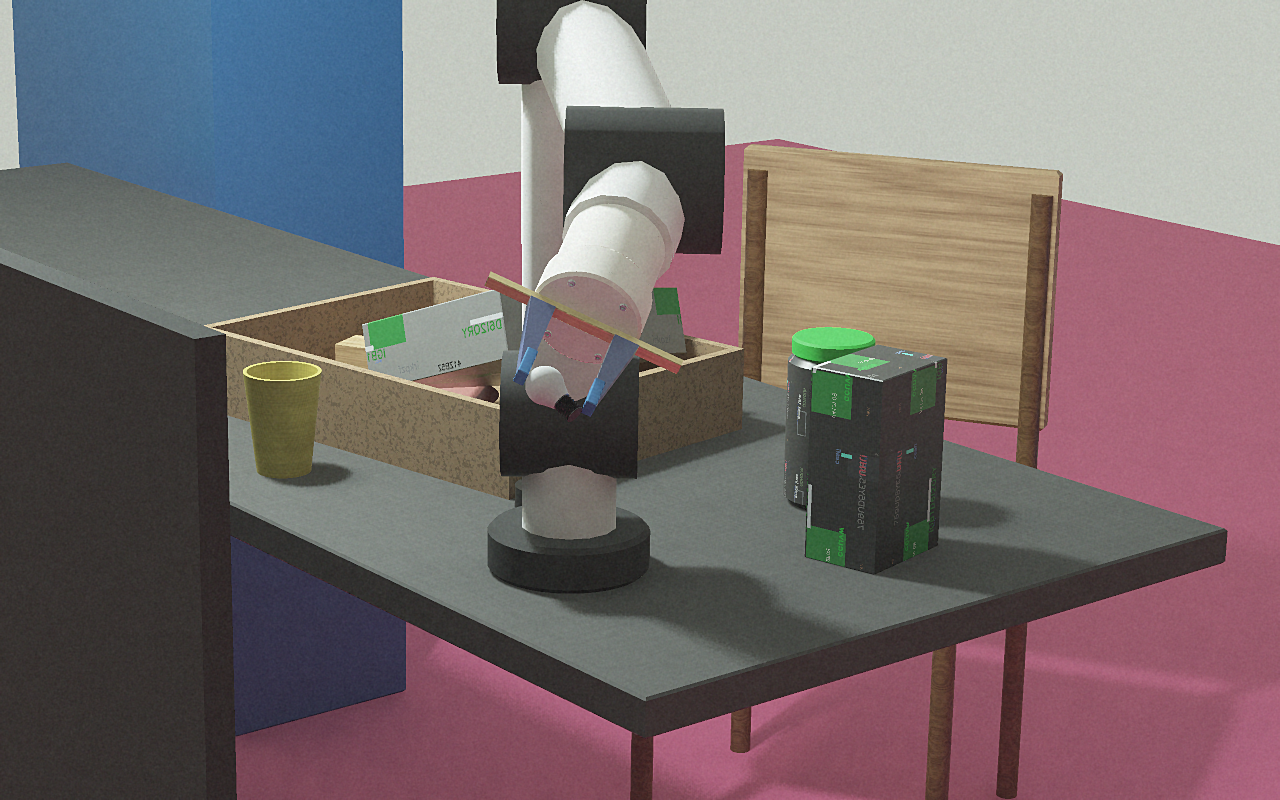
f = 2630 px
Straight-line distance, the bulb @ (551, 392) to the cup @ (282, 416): 2.3 feet.
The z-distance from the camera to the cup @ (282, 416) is 7.2 feet.
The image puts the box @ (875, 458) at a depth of 6.5 feet.
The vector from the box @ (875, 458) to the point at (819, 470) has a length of 0.2 feet.
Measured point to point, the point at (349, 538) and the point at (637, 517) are 0.8 feet apart.
